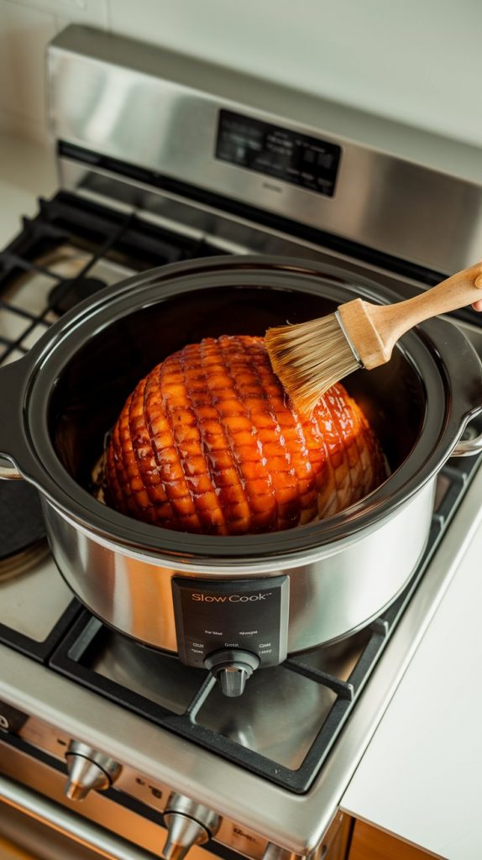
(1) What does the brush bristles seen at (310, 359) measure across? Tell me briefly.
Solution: Around 0.075 metres, I'd say.
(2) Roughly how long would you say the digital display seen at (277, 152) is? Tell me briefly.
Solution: 0.136 metres.
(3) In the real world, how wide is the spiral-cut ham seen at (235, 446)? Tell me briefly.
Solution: Just about 0.222 metres.
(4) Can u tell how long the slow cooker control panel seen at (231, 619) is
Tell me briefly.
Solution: close to 0.087 metres
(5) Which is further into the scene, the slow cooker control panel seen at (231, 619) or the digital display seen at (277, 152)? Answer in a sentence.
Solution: That would be the digital display.
